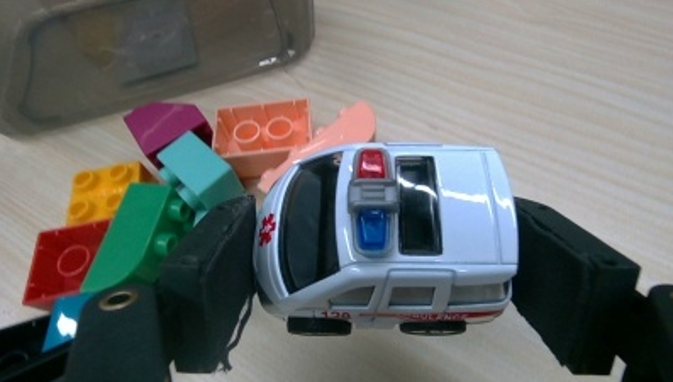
The estimated depth of the surface at (x=665, y=26) from the camera is 23 centimeters.
The camera depth at the surface at (x=456, y=153) is 8 centimeters.
From where the picture was taken, the surface at (x=521, y=73) is about 22 centimeters away.
Of the surface at (x=170, y=131) and the surface at (x=238, y=68), the one sitting further away is the surface at (x=238, y=68).
From the viewpoint of this photo, the surface at (x=61, y=248) is 16 centimeters away.
The Euclidean distance from the surface at (x=16, y=167) to the surface at (x=665, y=26) measures 40 centimeters.
